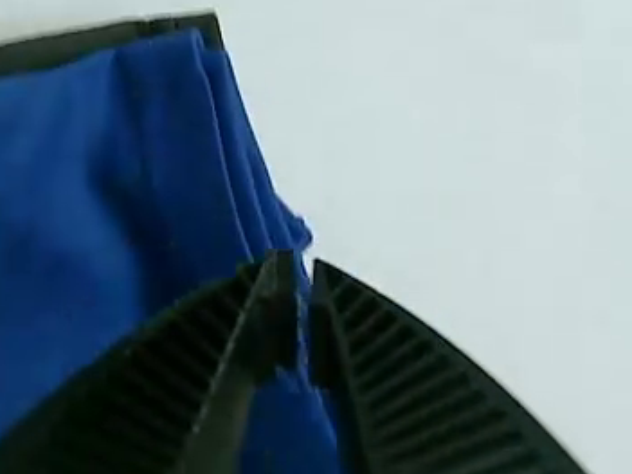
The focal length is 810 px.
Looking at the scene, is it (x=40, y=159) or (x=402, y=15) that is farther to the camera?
(x=402, y=15)

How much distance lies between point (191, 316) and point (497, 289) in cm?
18.3

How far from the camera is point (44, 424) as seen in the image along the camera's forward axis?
0.10m

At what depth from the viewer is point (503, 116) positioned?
0.29 meters

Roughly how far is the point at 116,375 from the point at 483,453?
0.147ft

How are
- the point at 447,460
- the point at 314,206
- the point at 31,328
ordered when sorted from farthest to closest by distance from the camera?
the point at 314,206, the point at 31,328, the point at 447,460

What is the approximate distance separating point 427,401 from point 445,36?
22.0cm

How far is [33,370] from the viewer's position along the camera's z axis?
0.22m

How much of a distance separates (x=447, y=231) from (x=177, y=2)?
121mm

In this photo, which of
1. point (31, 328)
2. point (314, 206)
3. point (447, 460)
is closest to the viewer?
point (447, 460)

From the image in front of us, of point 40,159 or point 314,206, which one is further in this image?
point 314,206

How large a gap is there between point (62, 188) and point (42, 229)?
12 millimetres

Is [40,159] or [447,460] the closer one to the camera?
[447,460]

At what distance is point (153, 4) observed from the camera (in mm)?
269

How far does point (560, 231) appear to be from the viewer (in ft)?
0.96

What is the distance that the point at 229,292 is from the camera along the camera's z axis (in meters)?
0.12

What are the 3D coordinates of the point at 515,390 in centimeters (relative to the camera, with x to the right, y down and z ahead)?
(6.6, 5.1, 27.4)

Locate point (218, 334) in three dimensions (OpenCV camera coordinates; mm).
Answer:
(-13, 13, 113)

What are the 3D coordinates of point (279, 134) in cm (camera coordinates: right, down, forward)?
(-1.2, -3.4, 27.1)

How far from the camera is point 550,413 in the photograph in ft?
0.90

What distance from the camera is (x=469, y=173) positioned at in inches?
11.25

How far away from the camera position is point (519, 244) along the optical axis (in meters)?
0.29

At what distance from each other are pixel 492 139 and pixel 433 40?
43 millimetres
